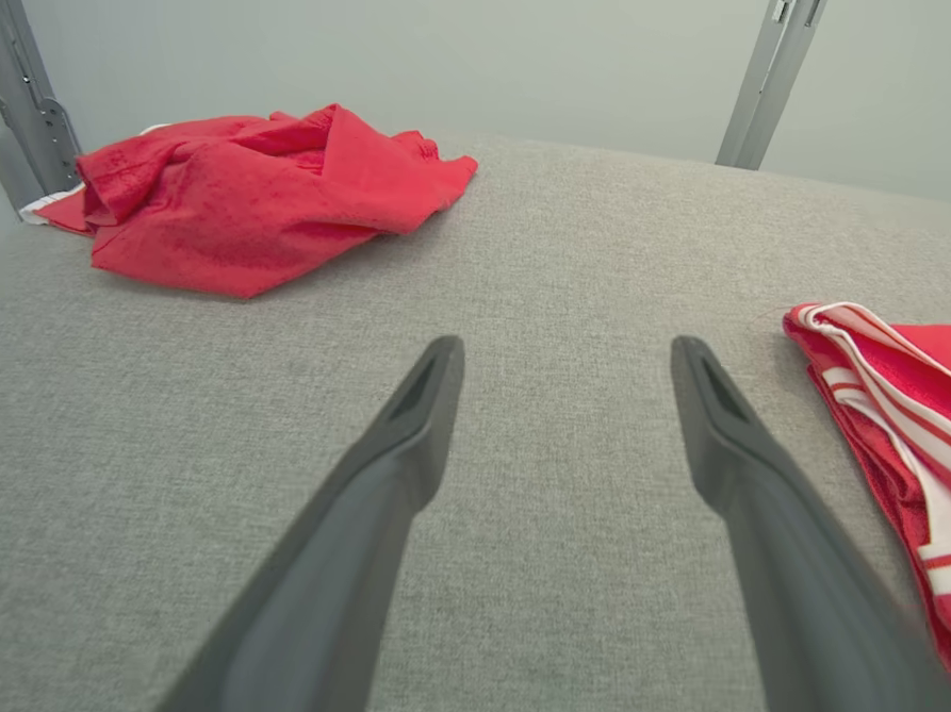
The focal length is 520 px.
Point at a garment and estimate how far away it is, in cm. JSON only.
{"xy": [216, 203], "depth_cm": 22.0}
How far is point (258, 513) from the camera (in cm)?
17.5
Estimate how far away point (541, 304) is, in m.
0.27
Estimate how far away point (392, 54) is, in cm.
69.8
